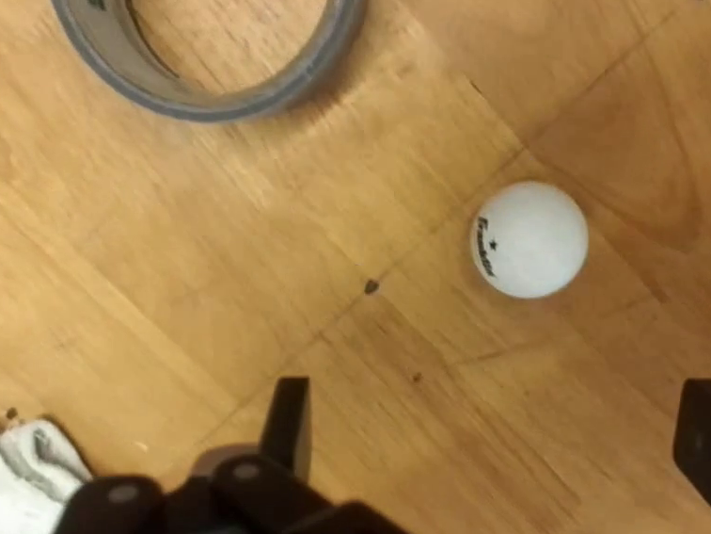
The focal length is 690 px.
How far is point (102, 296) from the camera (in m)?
0.277
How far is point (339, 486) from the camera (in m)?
0.297
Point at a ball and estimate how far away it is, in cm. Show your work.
Pixel: (529, 243)
Edge pixels: (483, 275), (576, 205)
Size in pixels = √((576 − 483)² + (275 − 205)²) = 116 px
Real size ≈ 3.9 cm
Depth = focal length × real size ÷ size in pixels = 690 × 3.9 ÷ 116 = 23.2 cm
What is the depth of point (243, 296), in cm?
27.4
